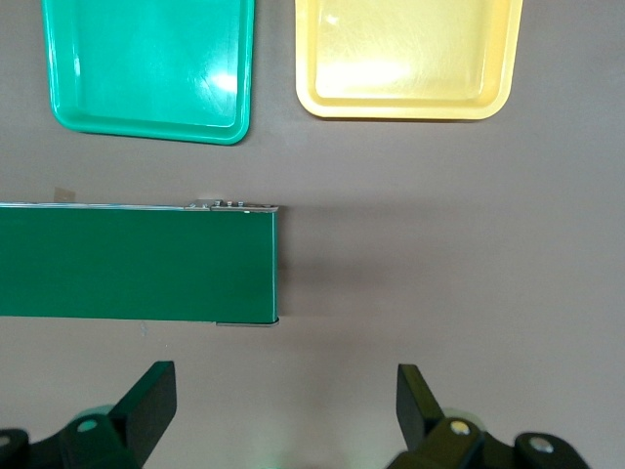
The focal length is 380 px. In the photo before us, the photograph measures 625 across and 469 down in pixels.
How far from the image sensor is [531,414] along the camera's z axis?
61.2 centimetres

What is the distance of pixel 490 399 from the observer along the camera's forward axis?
605mm

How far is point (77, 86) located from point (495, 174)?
57.0cm

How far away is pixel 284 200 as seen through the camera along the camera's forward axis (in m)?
0.527

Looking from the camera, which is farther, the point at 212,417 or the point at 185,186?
the point at 212,417

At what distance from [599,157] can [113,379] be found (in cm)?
79.3

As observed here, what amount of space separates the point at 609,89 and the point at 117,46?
638 mm

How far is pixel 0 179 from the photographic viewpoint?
0.524 meters

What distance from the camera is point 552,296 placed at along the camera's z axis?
0.560m

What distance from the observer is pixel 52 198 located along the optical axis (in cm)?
53.0

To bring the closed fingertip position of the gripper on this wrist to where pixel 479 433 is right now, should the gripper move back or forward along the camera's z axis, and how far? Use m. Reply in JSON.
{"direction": "back", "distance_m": 0.061}

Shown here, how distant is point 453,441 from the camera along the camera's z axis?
0.099 meters

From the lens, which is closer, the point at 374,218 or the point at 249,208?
the point at 249,208

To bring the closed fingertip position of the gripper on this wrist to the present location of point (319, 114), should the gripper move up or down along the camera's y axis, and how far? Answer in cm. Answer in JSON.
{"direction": "up", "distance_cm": 21.3}

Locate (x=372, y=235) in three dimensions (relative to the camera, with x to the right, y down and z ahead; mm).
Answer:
(82, 0, 539)

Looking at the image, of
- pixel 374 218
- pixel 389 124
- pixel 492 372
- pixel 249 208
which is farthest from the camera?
pixel 492 372

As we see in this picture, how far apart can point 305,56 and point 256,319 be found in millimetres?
338

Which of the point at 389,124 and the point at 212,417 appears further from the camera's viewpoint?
the point at 212,417

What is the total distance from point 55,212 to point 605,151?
72.2 cm

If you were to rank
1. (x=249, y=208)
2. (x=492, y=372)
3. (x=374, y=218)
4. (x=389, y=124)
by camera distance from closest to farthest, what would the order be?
(x=249, y=208) < (x=389, y=124) < (x=374, y=218) < (x=492, y=372)

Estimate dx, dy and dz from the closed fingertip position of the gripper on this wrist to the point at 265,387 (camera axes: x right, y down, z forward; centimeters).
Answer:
(-6.9, 18.3, 44.1)

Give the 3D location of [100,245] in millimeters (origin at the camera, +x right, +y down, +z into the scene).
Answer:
(-271, 12, 474)

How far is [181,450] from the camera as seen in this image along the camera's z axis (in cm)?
64.0

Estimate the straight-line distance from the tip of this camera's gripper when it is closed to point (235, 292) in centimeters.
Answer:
34.0

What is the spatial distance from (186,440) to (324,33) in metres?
0.662

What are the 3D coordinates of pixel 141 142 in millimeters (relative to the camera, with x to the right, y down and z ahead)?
(-236, -128, 510)

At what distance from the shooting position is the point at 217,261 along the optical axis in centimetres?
48.0
